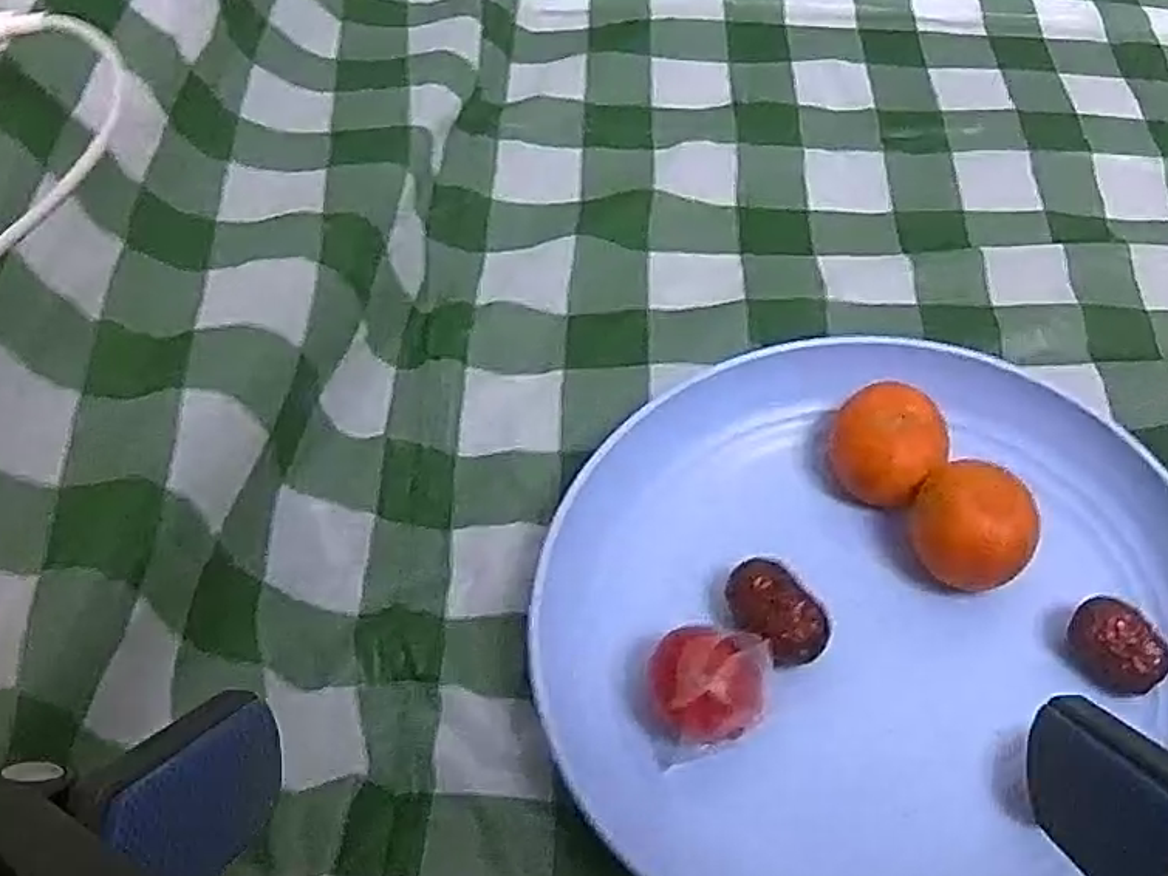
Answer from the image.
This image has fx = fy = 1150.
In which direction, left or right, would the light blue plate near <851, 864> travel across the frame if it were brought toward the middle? left
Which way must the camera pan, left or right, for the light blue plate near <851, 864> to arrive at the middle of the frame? right
